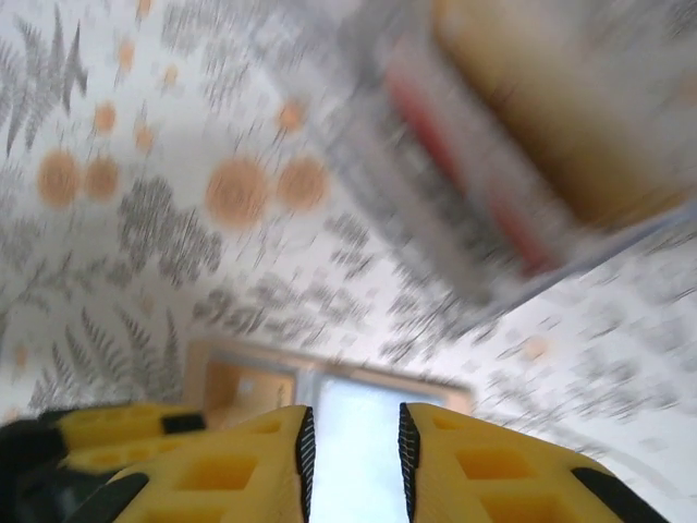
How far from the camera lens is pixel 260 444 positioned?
7.2cm

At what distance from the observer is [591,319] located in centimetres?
18.1

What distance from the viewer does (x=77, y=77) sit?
0.286 meters

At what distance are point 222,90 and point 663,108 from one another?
0.219 m

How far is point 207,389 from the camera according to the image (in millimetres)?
247

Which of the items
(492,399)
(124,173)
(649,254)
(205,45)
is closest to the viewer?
(649,254)

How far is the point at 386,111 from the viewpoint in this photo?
21.2 cm

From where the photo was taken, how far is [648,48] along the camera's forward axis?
174 millimetres

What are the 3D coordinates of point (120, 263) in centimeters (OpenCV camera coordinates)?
(-14.9, 0.1, 27.1)

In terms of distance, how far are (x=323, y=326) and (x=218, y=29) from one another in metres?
0.182

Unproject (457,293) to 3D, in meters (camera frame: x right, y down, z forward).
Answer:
(0.050, 0.015, 0.200)

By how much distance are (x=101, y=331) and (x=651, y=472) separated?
0.308 m

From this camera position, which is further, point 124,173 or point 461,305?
point 124,173

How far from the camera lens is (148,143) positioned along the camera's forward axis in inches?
10.40

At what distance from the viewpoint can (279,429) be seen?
0.077 m

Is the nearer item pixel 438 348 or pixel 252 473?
pixel 252 473

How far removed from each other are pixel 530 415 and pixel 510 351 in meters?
0.030

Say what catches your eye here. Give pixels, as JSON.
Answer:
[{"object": "red card", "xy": [456, 163]}]
